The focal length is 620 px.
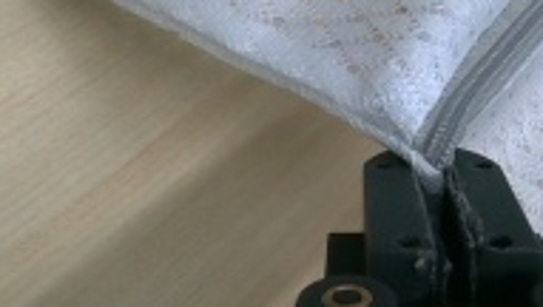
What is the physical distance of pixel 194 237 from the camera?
14.0 cm

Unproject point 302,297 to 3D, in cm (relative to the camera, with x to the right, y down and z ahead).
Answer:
(0.4, 1.7, 7.1)

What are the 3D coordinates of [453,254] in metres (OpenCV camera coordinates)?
(0.026, 0.014, 0.085)

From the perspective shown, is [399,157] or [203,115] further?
[203,115]

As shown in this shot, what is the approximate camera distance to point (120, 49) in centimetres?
14.9

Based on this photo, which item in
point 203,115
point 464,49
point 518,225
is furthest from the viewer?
point 203,115

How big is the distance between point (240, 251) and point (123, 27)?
2.32 inches

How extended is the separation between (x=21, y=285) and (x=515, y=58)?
0.378ft

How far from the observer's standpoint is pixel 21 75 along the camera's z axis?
5.54 inches

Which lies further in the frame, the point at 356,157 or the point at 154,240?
the point at 356,157

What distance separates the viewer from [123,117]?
0.144 metres

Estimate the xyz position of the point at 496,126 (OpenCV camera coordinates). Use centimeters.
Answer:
(5.1, -0.6, 13.6)

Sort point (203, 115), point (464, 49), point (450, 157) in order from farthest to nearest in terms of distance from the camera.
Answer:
point (203, 115) > point (464, 49) > point (450, 157)

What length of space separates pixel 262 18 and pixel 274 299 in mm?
62

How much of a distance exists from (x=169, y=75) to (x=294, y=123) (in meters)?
0.032

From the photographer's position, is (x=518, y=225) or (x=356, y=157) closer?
(x=518, y=225)

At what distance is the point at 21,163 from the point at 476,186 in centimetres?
9.2

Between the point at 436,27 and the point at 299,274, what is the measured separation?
64 millimetres

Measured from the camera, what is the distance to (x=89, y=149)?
14.0 centimetres

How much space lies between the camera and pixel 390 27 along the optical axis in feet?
0.384

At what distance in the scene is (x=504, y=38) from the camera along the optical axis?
13.7 cm

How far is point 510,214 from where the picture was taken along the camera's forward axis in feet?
0.267

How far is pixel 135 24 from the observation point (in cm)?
15.3
